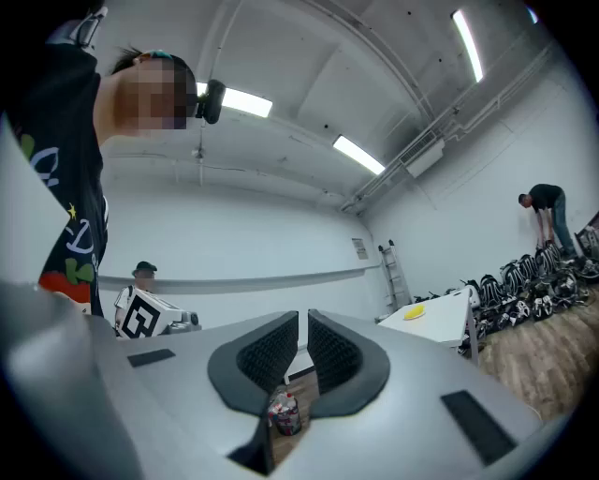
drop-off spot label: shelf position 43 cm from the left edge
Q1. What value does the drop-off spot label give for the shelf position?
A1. 43 cm

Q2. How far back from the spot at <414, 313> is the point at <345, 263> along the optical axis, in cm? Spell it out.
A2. two hundred eleven centimetres

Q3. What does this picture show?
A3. A wide-angle view past a gripper's two dark jaws into a white-walled room with a few people, a white table holding a yellow item, and a long pile of black and white gear along the right wall.

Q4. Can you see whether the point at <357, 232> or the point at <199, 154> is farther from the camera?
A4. the point at <357, 232>

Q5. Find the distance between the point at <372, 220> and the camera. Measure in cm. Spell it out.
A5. three hundred seventy-eight centimetres

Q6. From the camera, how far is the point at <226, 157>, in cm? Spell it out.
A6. two hundred one centimetres

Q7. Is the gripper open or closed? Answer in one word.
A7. Open

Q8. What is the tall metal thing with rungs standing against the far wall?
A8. A ladder

